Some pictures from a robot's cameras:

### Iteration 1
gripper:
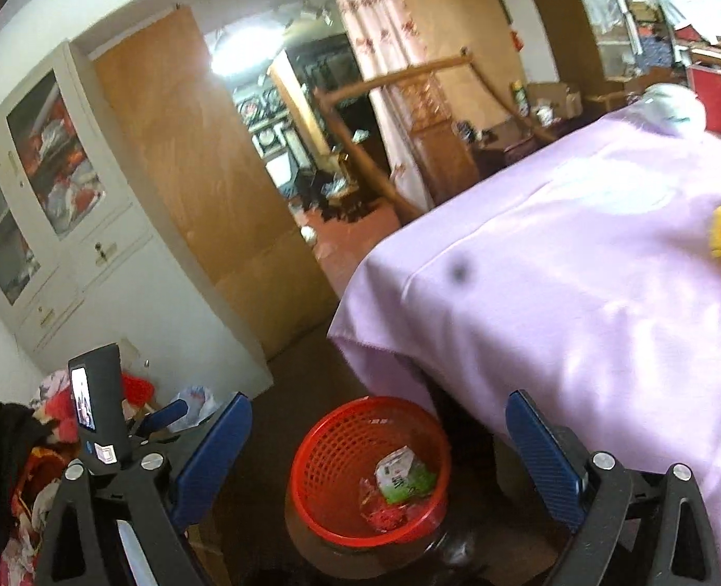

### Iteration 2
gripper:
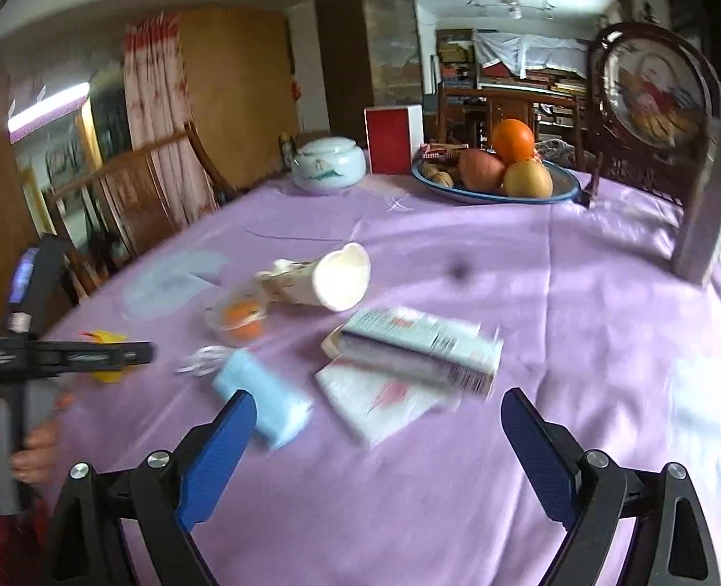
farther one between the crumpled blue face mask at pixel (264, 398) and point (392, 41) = Point (392, 41)
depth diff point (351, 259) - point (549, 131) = -322 centimetres
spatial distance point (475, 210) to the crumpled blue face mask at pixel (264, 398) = 34 centimetres
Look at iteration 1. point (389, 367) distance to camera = 44 centimetres
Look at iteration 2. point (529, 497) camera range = 13 centimetres
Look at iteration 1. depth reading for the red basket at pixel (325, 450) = 43 centimetres
